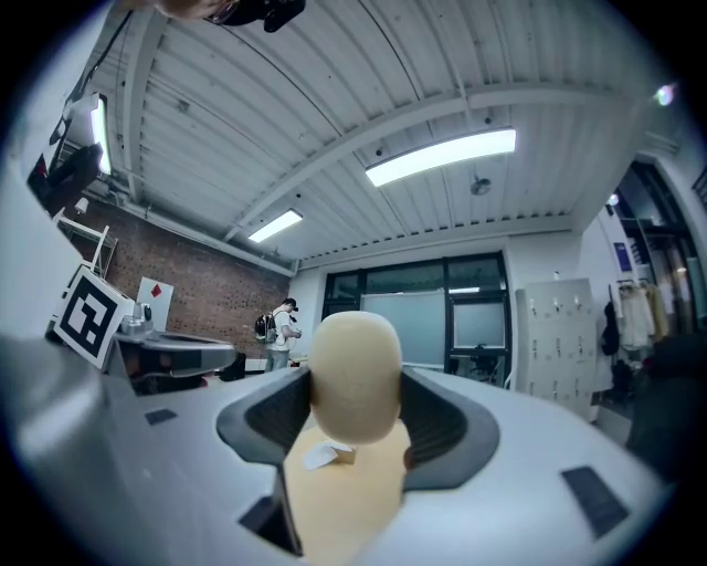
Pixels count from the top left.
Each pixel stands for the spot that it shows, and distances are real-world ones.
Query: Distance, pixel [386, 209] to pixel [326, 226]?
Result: ~1.011 metres
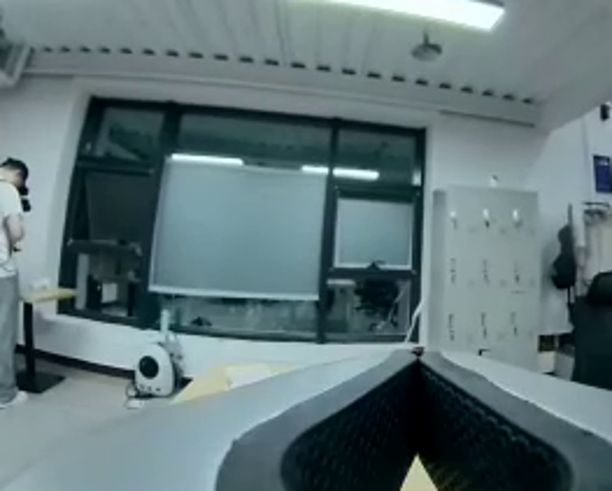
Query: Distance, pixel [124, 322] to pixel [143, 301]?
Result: ~0.294 metres
